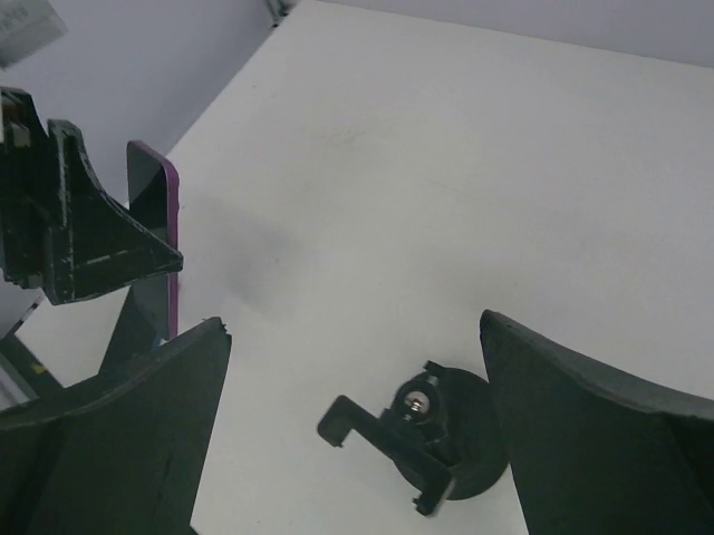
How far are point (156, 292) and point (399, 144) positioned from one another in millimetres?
349

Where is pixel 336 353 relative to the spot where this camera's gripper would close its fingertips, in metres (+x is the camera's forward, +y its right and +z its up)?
(0.307, -0.022, -0.067)

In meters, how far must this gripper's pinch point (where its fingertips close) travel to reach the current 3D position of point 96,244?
0.19

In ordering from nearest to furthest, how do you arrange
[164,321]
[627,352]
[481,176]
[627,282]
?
[164,321] < [627,352] < [627,282] < [481,176]

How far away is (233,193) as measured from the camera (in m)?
0.60

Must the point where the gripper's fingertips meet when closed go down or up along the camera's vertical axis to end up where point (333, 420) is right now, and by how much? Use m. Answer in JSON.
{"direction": "down", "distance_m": 0.062}

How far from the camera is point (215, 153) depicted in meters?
0.65

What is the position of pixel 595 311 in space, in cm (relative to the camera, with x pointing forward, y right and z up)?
(40.3, 22.1, -3.6)

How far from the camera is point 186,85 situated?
2.387 feet

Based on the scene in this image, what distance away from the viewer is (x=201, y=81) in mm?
746

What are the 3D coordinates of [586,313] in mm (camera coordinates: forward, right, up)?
(404, 213, -38)

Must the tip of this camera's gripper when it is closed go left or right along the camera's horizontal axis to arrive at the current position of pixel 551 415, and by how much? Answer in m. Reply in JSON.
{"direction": "right", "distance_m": 0.044}

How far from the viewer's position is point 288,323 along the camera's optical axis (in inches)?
19.21

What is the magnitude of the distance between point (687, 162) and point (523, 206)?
0.17 metres

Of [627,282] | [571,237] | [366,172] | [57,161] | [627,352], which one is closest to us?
[57,161]

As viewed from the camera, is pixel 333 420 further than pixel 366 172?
No

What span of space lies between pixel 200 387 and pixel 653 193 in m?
0.48

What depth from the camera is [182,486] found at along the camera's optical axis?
0.359ft

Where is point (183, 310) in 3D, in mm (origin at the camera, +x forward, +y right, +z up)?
(537, -216, -46)

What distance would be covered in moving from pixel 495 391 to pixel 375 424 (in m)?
0.11

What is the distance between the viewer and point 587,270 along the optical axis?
1.381ft

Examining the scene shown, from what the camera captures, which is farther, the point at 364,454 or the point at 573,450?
the point at 364,454

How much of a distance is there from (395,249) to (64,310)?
1.530ft

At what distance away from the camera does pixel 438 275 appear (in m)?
0.46

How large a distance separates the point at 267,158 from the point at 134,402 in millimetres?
560

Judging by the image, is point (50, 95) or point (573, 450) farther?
point (50, 95)

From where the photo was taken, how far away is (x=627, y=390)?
80mm
